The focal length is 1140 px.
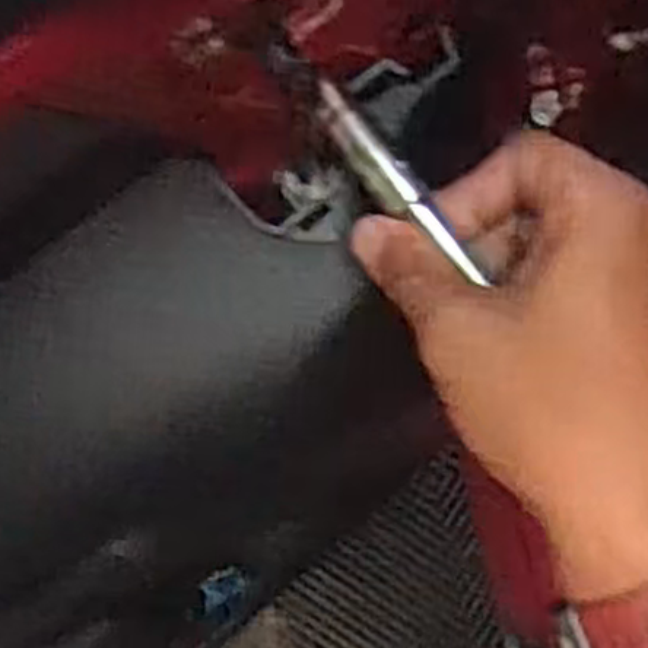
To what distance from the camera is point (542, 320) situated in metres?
0.316

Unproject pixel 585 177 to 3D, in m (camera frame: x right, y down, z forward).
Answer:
(0.077, -0.043, 0.338)

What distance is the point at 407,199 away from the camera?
14.62 inches

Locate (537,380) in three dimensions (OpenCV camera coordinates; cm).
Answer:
(5.8, 1.5, 30.8)

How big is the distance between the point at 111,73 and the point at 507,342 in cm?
17.7

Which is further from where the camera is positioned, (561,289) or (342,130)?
(342,130)

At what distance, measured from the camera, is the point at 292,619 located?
1.324m

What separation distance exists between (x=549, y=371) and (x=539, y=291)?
25 mm

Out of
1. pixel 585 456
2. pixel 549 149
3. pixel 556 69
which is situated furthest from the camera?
pixel 556 69

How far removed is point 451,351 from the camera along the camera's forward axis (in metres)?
0.327

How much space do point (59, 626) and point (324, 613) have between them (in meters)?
0.795

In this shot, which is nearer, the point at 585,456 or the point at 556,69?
the point at 585,456

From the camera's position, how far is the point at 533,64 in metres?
0.632

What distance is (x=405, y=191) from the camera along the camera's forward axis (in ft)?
1.218

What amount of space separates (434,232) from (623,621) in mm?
139

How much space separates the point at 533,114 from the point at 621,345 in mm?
356

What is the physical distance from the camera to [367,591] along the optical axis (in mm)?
1301

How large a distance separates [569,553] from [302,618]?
3.484 ft

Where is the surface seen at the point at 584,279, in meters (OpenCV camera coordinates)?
(0.073, -0.012, 0.318)

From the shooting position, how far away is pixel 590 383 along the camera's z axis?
1.002 ft

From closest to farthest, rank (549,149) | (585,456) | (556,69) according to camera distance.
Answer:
(585,456)
(549,149)
(556,69)

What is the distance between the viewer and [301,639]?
1.319m

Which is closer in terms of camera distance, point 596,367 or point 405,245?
point 596,367
